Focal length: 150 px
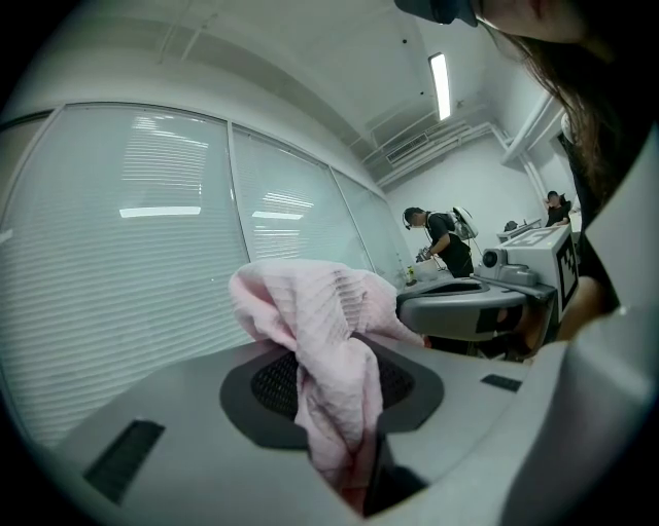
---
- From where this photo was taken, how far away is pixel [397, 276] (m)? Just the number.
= 1.92
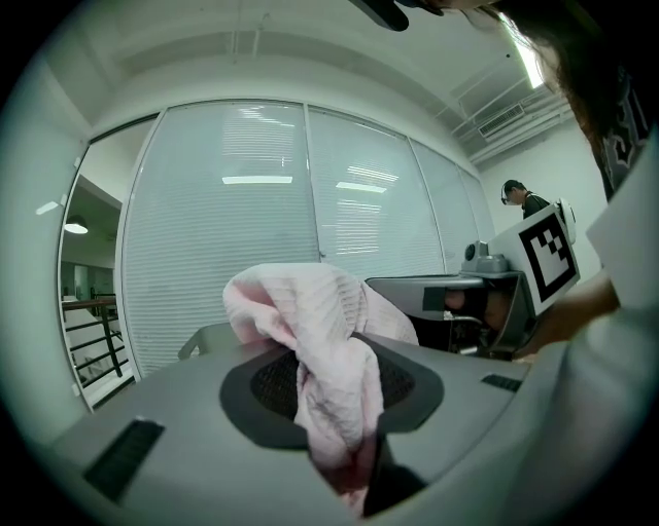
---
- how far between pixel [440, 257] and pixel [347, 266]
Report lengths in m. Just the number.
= 0.90
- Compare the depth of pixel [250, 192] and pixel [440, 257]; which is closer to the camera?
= pixel [250, 192]
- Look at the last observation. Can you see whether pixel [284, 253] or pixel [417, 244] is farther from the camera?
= pixel [417, 244]
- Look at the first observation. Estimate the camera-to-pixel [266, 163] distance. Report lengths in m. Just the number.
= 0.84
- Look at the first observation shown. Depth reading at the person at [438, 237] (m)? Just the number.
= 1.42
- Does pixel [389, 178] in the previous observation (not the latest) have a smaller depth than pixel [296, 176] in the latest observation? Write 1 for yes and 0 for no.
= 0
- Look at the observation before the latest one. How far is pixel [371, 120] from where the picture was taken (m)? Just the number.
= 1.97
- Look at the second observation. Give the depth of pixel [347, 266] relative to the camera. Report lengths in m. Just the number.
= 0.83
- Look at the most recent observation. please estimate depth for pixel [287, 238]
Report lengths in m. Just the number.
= 0.75
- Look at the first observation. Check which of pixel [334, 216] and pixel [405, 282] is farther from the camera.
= pixel [405, 282]
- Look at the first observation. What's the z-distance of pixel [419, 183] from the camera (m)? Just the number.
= 2.84
